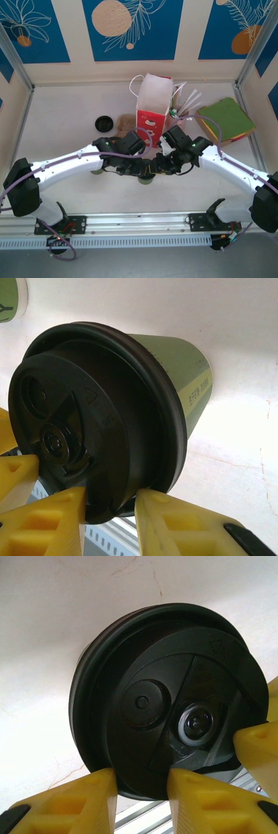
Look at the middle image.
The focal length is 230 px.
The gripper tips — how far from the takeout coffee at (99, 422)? Around 37 mm, I'd say.
